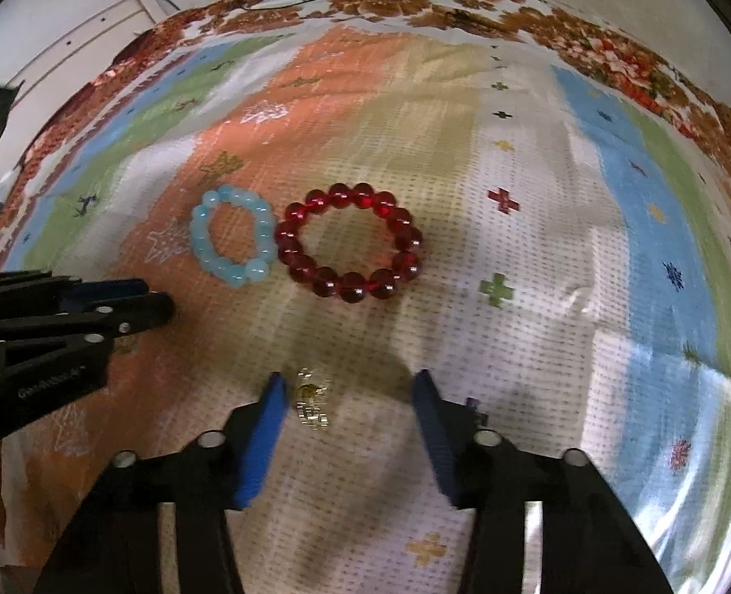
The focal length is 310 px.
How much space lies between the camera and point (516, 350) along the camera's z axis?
0.390 ft

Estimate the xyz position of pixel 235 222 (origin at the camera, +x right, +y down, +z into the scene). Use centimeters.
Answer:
(-7.3, -4.3, 16.3)

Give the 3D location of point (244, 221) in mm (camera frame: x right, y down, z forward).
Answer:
(-68, -43, 162)

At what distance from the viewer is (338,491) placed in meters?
0.100

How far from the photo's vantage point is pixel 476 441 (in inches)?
2.88

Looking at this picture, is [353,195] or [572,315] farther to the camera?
[353,195]

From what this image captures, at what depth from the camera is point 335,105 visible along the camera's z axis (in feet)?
0.711

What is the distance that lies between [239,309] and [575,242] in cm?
17.7

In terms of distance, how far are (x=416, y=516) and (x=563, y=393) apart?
0.078 m

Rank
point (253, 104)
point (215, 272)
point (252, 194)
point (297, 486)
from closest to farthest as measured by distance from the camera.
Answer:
1. point (297, 486)
2. point (215, 272)
3. point (252, 194)
4. point (253, 104)

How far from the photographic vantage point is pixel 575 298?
0.126 m

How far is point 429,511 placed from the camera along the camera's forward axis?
0.094 metres

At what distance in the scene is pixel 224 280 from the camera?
14.6cm

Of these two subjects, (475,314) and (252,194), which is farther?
(252,194)

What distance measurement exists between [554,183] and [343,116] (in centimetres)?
15.8

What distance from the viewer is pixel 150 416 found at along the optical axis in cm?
11.3
